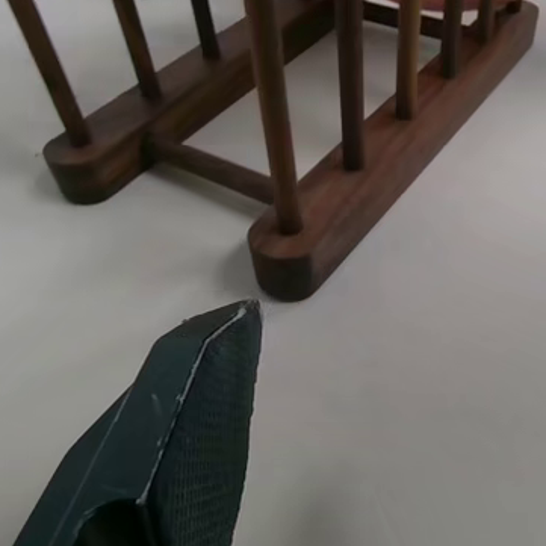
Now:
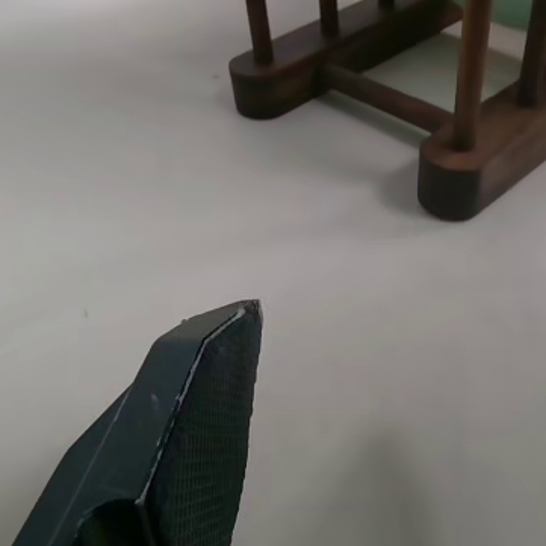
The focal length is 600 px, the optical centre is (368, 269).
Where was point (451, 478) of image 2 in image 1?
out of view
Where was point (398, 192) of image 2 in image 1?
[234, 275]
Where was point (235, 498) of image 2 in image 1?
on the gripper
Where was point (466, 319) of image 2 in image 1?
[310, 417]
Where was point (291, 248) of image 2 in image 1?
[126, 361]
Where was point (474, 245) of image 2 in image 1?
[315, 326]
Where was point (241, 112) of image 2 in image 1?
[65, 199]
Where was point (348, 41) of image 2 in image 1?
[173, 106]
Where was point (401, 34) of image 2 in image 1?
[231, 85]
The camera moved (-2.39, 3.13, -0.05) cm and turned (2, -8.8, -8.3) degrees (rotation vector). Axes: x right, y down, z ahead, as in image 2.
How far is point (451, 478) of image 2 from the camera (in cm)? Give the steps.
Match in image 1: out of view, so can't triangulate
Estimated depth ~ 12.9 cm
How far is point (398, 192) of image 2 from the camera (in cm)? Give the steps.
Match in image 1: (234, 275)
Lens distortion: small
Corrected for the turn = (234, 275) rotated by (-2, 8.8, 8.3) degrees = (327, 283)
Disparity in y = 283 - 192 = 91 px
Pixels from centre = 283 - 269 = 14 px
Depth = (focal length * move down - pixels from centre * move ahead) / disparity = (600 * 3.13 - 14 * (-0.05)) / 91 = (1878 - (-0.7)) / 91 = 1878.7 / 91 = 20.6 cm
